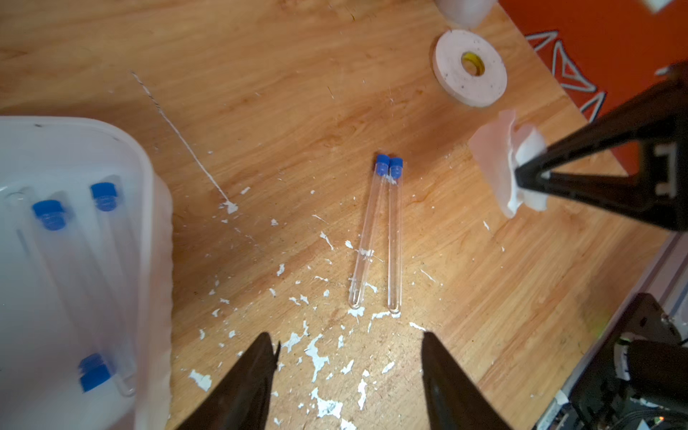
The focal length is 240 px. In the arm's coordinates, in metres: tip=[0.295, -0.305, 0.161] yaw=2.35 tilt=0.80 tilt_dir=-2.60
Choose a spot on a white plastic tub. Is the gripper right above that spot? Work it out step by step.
White plastic tub: pixel (84, 158)
Spot straight below the gripper: (312, 312)
Offset right in the picture ≈ -0.197 m
Offset up in the picture ≈ 0.117 m
Picture right, in the arm's axes = (cos(yaw), sin(yaw)) = (cos(2.35), sin(2.35)) = (-0.703, 0.711)
Picture up, in the arm's axes = (-sin(yaw), cos(yaw)) = (-0.711, -0.703)
Move = offset right · picture right + offset up · picture up = -0.197 · (-0.703, 0.711) + 0.117 · (-0.711, -0.703) = (0.055, -0.222) m
Target = tip + move = (0.295, -0.305) + (0.055, -0.222) = (0.350, -0.527) m
Length of the move = √(0.055² + (-0.222)²) = 0.229 m
Lined up (within 0.02 m)? 0.229 ≥ 0.02, so no
